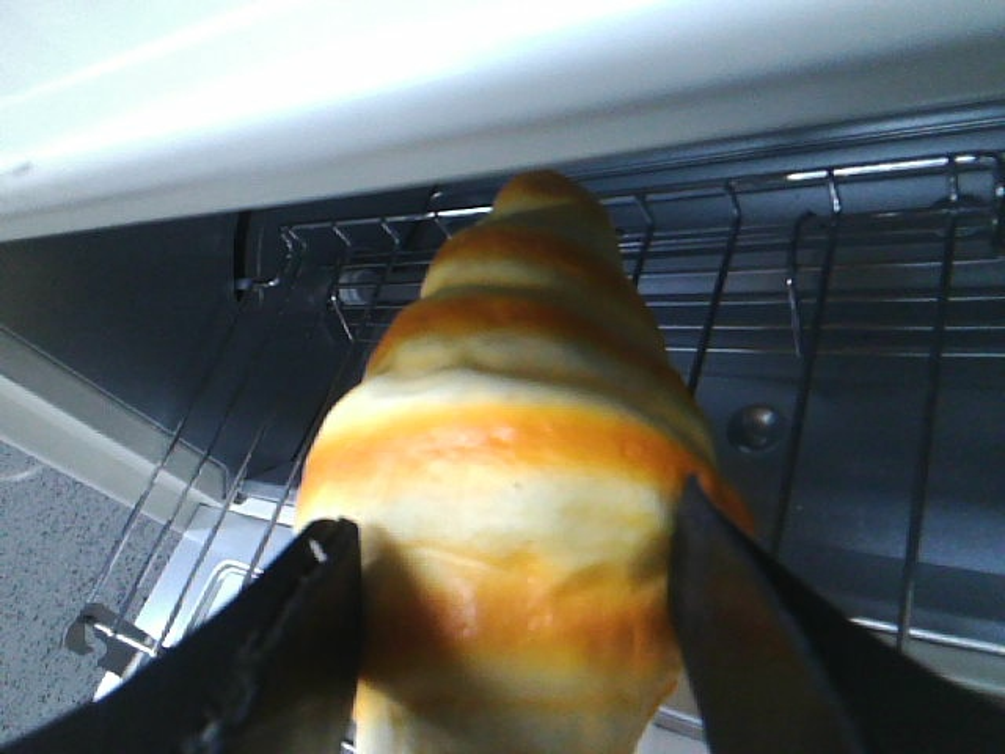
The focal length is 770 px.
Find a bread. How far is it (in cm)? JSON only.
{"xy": [514, 446], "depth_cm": 10.3}
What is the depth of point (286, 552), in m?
0.100
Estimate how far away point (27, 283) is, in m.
0.224
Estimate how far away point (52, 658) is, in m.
0.356
